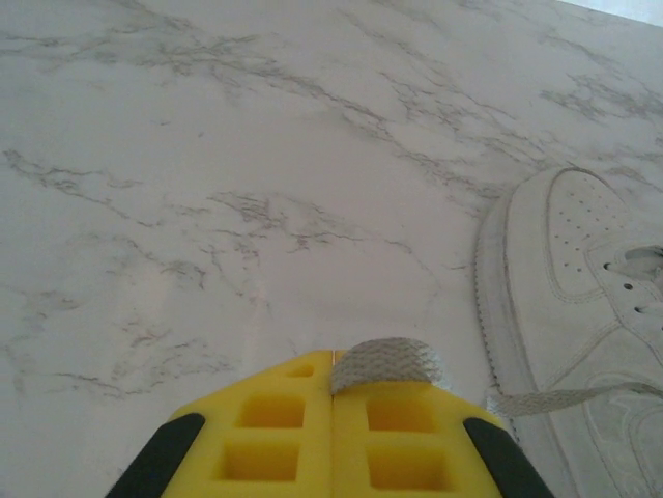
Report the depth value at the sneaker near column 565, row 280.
~217 millimetres
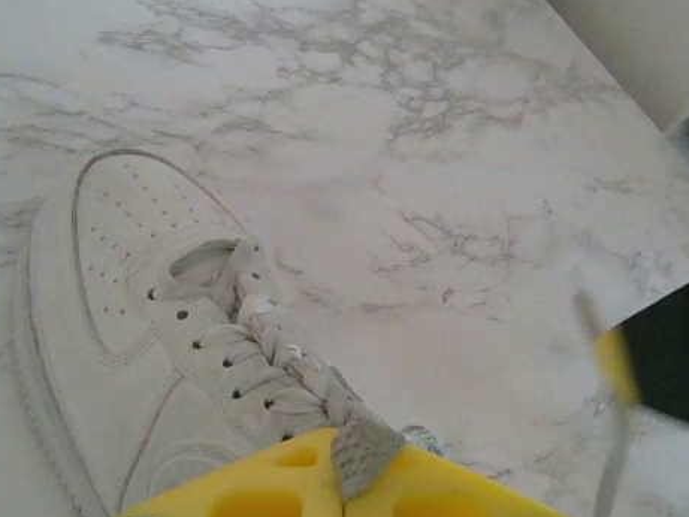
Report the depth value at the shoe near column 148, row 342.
~196 millimetres
